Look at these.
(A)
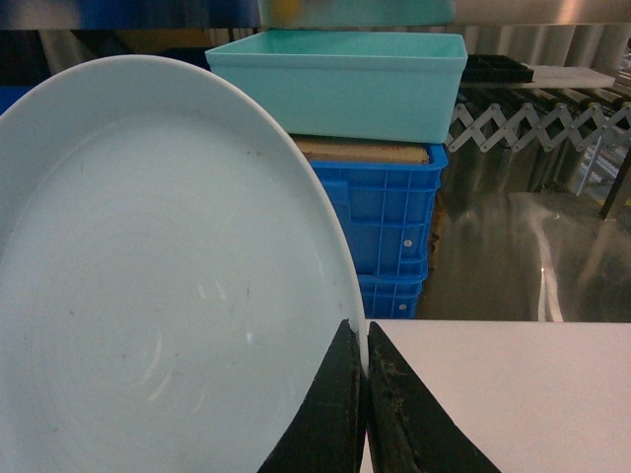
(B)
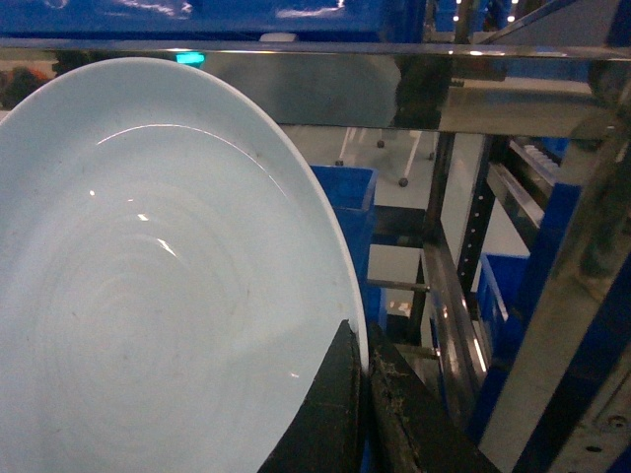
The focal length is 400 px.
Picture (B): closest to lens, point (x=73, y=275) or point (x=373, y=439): point (x=373, y=439)
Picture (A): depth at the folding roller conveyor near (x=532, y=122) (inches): 44.1
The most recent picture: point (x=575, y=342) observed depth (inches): 9.8
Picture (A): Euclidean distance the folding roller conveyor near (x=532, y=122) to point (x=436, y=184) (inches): 33.8
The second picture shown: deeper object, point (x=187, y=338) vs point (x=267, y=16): point (x=267, y=16)
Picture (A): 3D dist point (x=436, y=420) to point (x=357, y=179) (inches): 16.0
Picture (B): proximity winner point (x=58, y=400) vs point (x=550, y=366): point (x=58, y=400)
